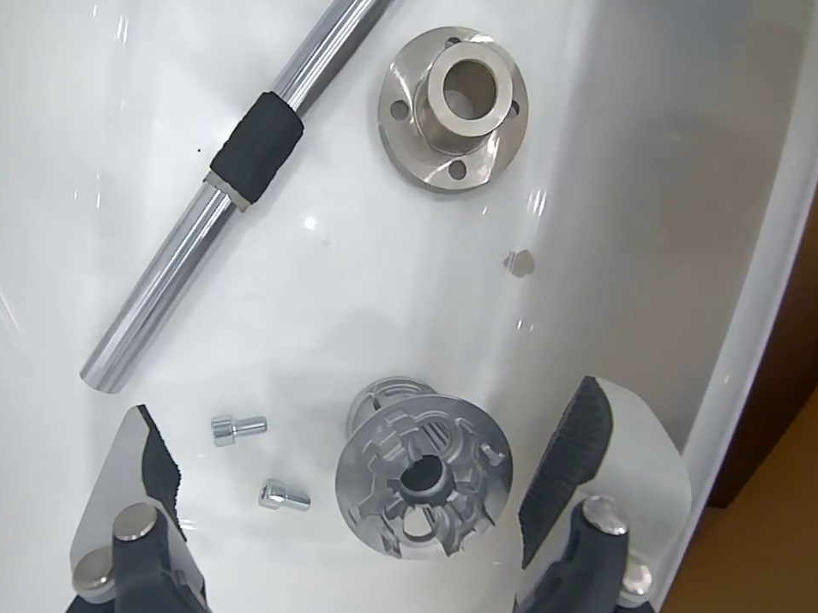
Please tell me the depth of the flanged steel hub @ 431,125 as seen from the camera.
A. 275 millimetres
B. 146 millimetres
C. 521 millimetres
B

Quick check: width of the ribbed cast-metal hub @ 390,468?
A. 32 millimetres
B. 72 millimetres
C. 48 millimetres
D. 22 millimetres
C

